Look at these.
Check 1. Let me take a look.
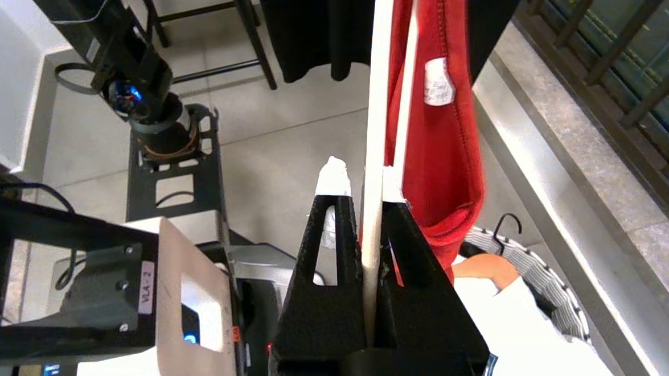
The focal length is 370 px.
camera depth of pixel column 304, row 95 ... 1348 mm.
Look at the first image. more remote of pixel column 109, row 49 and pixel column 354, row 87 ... Pixel column 354, row 87.
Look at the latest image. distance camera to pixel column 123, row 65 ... 493 mm.
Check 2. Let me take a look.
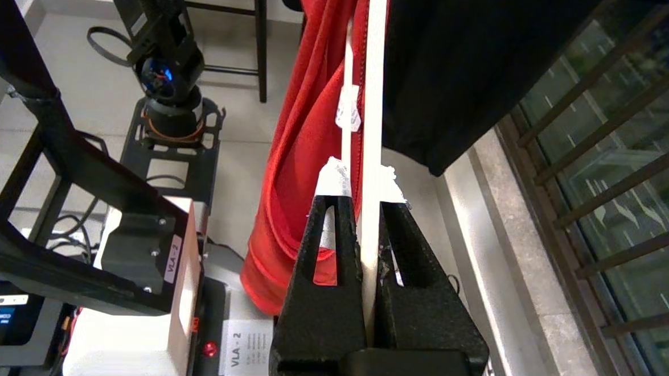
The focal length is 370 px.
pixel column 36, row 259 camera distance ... 200 mm.
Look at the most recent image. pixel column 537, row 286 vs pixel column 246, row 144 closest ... Pixel column 537, row 286.
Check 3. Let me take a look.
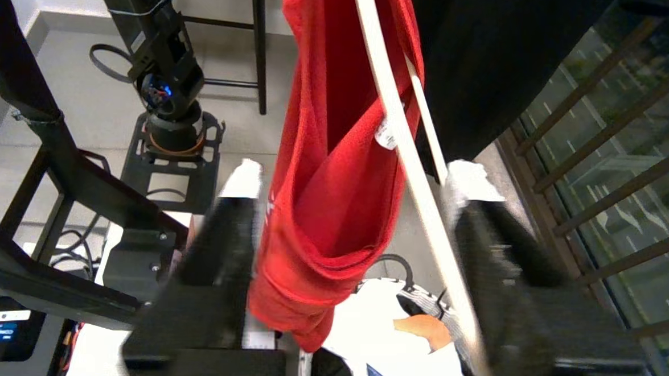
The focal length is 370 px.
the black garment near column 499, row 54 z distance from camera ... 507 mm.
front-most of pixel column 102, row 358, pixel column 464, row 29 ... Pixel column 102, row 358.
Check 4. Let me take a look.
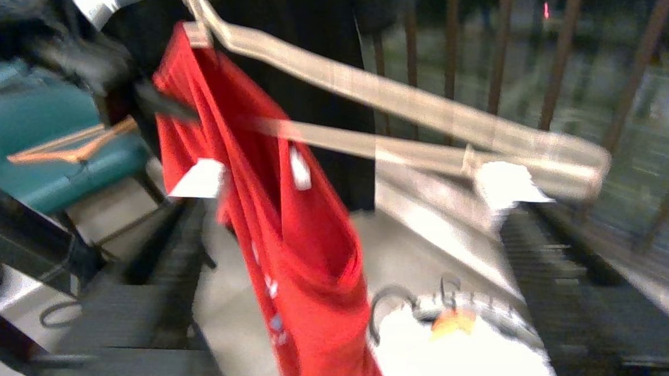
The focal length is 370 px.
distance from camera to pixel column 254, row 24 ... 529 mm.
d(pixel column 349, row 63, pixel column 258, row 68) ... 153 mm.
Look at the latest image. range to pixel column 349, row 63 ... 622 mm.
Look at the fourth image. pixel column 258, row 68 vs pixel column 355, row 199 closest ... Pixel column 258, row 68.
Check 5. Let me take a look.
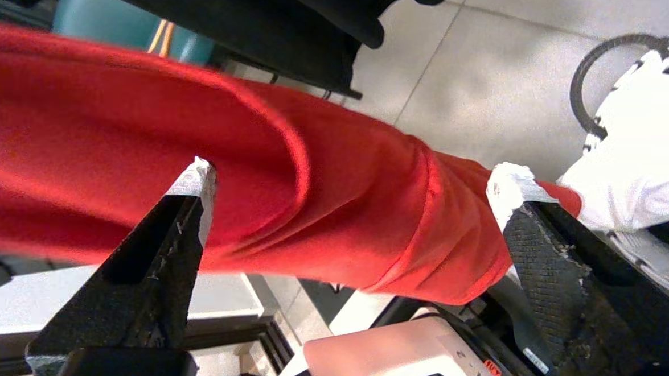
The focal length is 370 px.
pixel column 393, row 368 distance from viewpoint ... 347 mm.
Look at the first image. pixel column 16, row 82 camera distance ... 1278 mm.
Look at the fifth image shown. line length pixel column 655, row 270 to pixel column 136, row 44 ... 1294 mm.
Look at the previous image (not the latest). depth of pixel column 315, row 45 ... 575 mm.
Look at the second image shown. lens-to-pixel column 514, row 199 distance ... 984 mm.
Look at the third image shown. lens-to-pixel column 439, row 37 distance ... 523 mm.
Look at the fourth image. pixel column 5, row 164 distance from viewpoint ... 1092 mm.
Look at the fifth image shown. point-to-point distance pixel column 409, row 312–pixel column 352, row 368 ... 200 mm.
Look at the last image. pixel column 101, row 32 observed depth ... 1083 mm.
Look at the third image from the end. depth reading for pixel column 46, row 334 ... 429 mm.
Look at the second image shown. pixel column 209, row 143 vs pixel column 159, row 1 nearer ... Pixel column 159, row 1.
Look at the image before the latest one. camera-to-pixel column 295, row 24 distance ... 546 mm.
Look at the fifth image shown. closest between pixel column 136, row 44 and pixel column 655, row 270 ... Pixel column 655, row 270.
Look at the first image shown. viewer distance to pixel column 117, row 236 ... 284 mm.
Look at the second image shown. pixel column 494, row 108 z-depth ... 585 mm.
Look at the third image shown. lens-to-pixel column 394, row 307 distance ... 716 mm.
